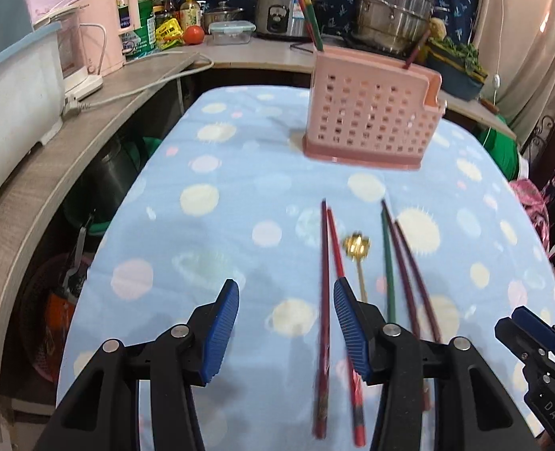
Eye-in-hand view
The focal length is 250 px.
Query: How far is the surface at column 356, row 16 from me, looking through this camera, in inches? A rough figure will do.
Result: About 23 inches.
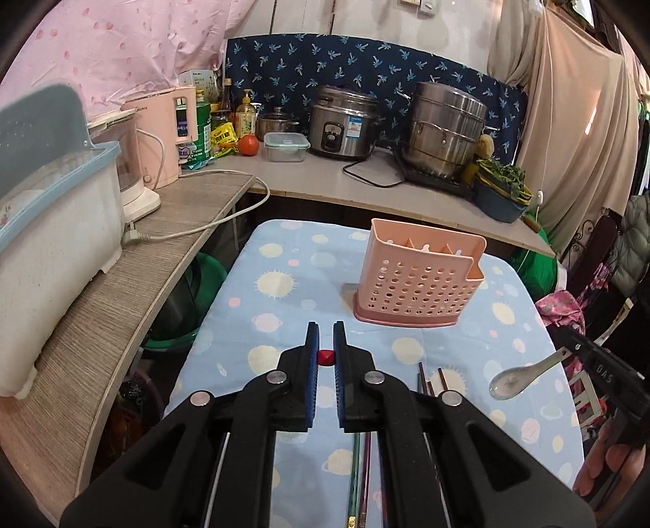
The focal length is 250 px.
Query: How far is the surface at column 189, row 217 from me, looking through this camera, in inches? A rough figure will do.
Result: About 16 inches.
